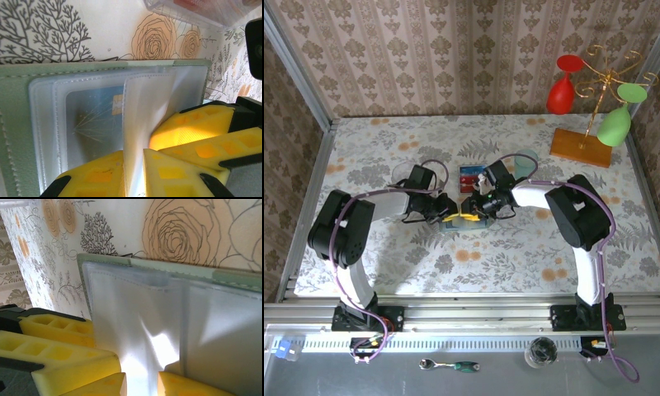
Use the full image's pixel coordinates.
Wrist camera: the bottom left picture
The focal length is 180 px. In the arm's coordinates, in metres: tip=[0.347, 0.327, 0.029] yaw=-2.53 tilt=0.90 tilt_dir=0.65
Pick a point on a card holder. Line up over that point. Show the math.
Card holder: pixel (250, 276)
Where the gripper would land: (157, 370)
Error right in the image: about 0.033 m
Error up in the image: about 0.059 m
Image right, in the arm's axes = (cos(yaw), sin(yaw)) = (cos(-2.53), sin(-2.53)) = (-0.819, -0.574)
Image up, in the arm's axes = (-sin(yaw), cos(yaw)) = (0.574, -0.819)
Move = error right * image right + error up * image up = 0.033 * (-0.819, -0.574) + 0.059 * (0.574, -0.819) = (0.007, -0.067) m
Goal = tip + move = (0.347, 0.327) + (0.007, -0.067) = (0.354, 0.260) m
Distance to move = sqrt(0.007^2 + (-0.067)^2) = 0.067 m
Lined up to begin with (within 0.02 m)? 0.067 >= 0.02, so no
